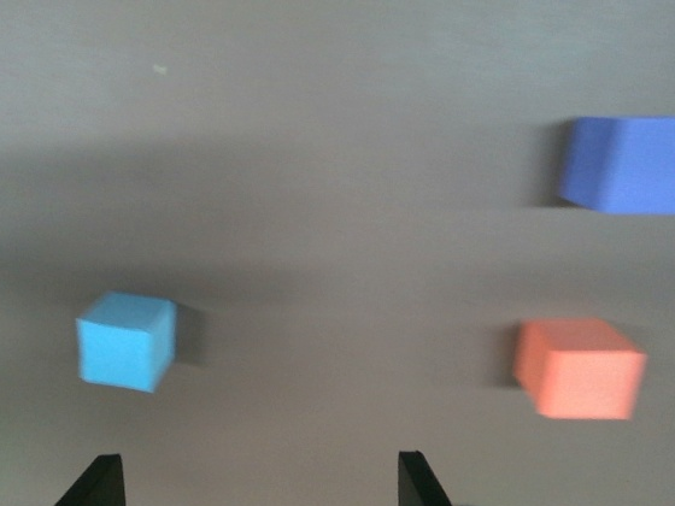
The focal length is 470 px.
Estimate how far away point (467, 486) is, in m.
0.481
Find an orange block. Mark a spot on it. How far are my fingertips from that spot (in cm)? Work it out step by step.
Where the fingertips would meet: pixel (261, 460), depth ≈ 16.4 cm
Orange block: pixel (579, 368), depth ≈ 35.6 cm
Ahead = object depth − fingertip depth = 35.6 − 16.4 = 19.2 cm
Right of the fingertips ≈ 23.2 cm
Down from the fingertips ≈ 0.0 cm
Straight-line distance = √(ahead² + right² + down²) = √(19.2² + 23.2² + 0.0²) = 30.1 cm
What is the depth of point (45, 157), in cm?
38.9
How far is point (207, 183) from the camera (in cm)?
38.8
